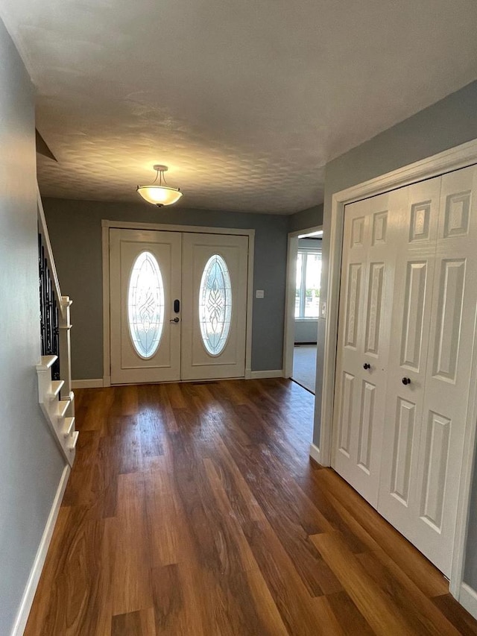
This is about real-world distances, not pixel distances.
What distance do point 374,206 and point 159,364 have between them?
11.9 feet

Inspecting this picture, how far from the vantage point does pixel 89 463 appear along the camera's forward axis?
9.68 feet

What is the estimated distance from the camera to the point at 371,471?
2.49 m

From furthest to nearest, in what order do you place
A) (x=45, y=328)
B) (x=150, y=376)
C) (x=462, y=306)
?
(x=150, y=376) > (x=45, y=328) > (x=462, y=306)

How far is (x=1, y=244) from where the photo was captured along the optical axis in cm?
134

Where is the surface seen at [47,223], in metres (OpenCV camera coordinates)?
(-2.30, -1.14, 4.52)

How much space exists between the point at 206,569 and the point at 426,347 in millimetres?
1634

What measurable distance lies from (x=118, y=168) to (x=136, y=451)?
242cm

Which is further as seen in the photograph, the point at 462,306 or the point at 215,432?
the point at 215,432

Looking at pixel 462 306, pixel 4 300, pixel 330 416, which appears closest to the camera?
pixel 4 300

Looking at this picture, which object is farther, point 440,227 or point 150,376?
point 150,376

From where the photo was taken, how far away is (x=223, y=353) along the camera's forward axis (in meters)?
5.43

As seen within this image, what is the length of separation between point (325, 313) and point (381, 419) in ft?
3.04

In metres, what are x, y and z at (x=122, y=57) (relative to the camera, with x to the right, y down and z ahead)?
(-0.49, -1.11, 1.61)

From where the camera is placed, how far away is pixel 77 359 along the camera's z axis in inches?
191

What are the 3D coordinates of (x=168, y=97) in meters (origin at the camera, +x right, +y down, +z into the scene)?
(-0.36, -1.14, 1.95)

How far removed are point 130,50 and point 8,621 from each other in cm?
227

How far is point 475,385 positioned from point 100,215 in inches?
175

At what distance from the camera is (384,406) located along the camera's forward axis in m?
2.36

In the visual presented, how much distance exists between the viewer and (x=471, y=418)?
1.70m

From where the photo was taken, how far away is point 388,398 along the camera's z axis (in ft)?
7.63

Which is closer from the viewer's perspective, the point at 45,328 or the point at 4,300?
the point at 4,300

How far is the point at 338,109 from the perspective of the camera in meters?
2.02
